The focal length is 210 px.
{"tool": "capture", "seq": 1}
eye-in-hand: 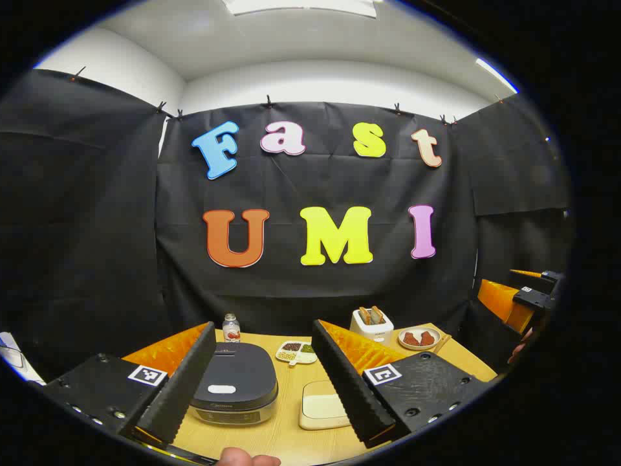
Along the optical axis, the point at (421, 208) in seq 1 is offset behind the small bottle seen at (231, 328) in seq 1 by 39.0 cm.
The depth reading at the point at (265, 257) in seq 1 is 89.0 cm.
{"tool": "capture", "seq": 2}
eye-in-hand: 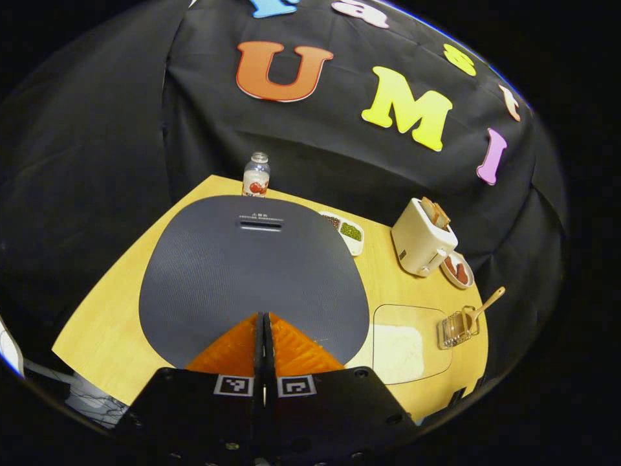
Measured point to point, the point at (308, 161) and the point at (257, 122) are 22.8 cm apart.
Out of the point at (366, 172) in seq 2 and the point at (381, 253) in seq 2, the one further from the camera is the point at (366, 172) in seq 2.
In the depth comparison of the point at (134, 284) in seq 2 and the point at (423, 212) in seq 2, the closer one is the point at (134, 284) in seq 2.
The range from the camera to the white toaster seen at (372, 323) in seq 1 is 60.5 cm.
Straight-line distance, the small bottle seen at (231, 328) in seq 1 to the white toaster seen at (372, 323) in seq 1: 46.2 cm.
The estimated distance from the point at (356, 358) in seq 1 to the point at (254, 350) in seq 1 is 41.4 cm.
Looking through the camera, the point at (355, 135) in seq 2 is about 61.7 cm away.
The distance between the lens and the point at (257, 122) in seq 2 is 56.7 cm.
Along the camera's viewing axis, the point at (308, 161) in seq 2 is 66.2 cm out.
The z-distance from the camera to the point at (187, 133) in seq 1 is 85.6 cm.
